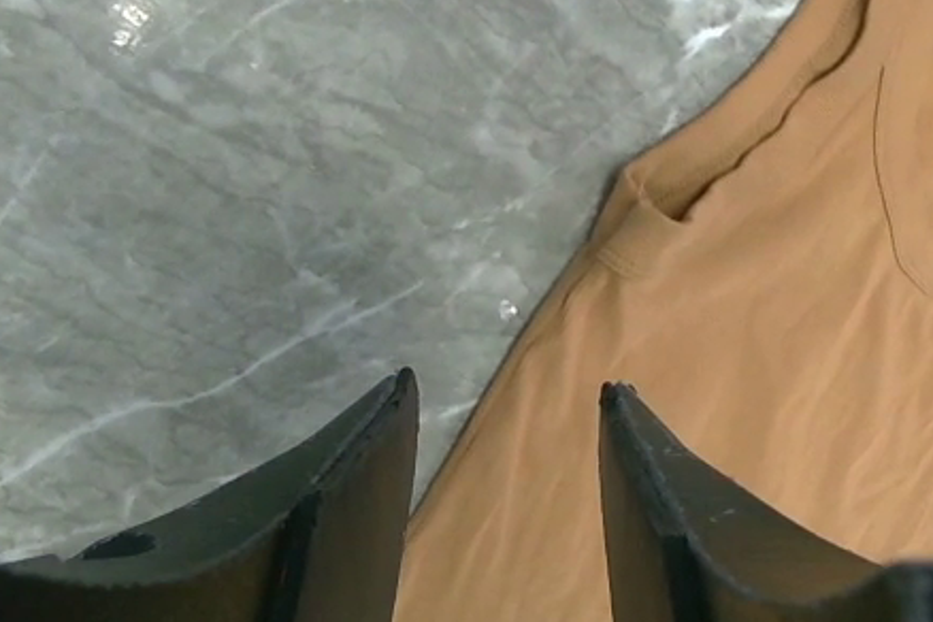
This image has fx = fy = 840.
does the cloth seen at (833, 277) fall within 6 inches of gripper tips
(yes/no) No.
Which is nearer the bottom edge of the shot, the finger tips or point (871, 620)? Point (871, 620).
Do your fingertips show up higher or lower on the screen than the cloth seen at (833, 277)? Lower.
